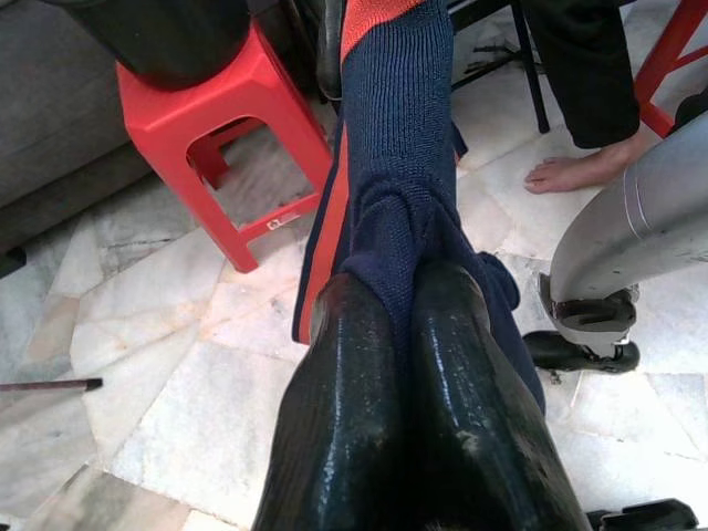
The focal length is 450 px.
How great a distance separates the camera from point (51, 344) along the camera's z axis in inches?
44.56

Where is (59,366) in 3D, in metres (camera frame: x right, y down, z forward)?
(-0.727, 0.254, 1.096)

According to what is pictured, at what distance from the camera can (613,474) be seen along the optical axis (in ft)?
2.362

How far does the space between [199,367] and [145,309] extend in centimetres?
23.1

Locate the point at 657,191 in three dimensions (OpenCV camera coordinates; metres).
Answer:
(0.234, -0.055, 0.349)

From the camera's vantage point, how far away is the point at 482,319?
70mm

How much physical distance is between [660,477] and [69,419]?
118.1cm

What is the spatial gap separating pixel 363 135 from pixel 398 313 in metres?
0.046

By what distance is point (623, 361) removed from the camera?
0.754 m

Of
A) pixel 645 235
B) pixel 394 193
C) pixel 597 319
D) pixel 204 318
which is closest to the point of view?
pixel 394 193

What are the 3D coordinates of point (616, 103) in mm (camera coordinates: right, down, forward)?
(461, -283, 796)

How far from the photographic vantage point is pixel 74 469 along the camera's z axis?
0.974 metres

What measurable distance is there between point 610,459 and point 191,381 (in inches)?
32.26

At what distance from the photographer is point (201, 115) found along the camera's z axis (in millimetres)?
785

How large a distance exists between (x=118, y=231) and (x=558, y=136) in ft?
3.757

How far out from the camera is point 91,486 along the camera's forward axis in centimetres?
95.0

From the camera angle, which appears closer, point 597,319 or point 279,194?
point 597,319

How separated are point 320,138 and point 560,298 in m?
0.577

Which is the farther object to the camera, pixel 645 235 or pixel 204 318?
pixel 204 318

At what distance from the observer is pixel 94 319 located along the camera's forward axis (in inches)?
44.52

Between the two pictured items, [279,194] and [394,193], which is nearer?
[394,193]

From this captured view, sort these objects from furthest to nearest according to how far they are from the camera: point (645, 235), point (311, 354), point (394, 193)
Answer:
point (645, 235)
point (394, 193)
point (311, 354)

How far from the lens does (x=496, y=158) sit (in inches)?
40.61
